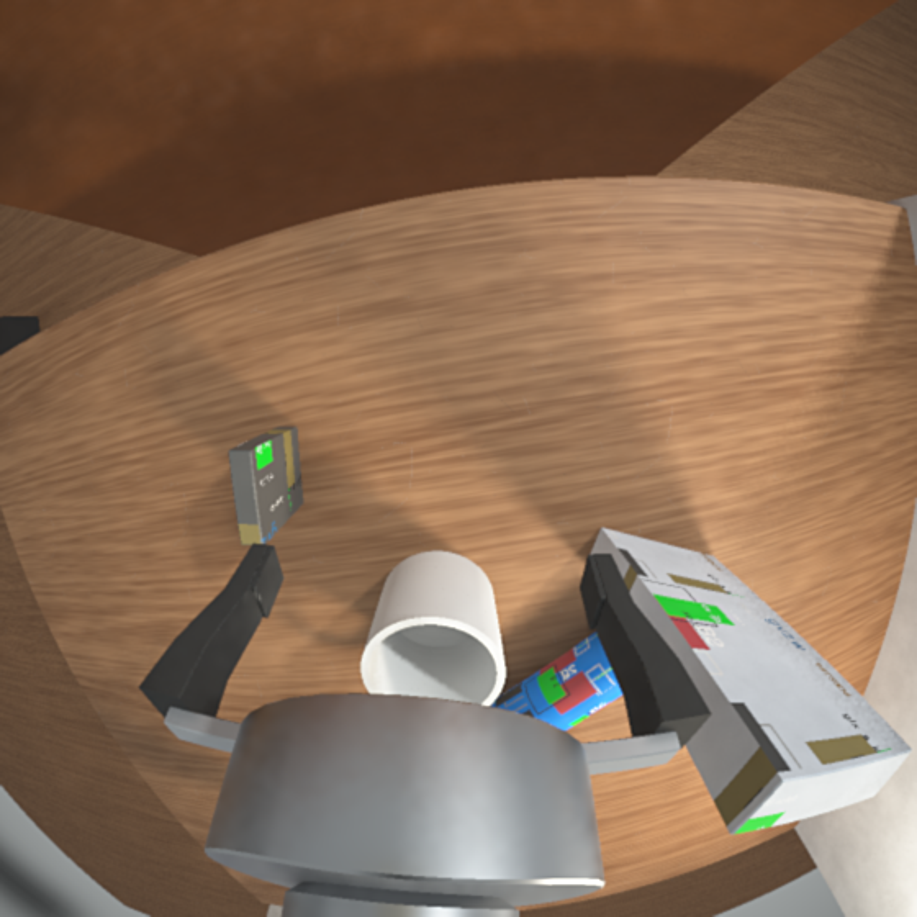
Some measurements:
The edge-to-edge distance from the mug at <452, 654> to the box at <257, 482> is 78mm.
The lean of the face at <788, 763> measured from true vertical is 0°.
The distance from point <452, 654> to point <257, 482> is 187mm.
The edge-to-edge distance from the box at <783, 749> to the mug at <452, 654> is 70mm.
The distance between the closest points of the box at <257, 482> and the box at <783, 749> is 206mm.
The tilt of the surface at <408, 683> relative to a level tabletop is 90°.
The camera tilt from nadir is 14°.
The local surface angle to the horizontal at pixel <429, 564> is 89°.
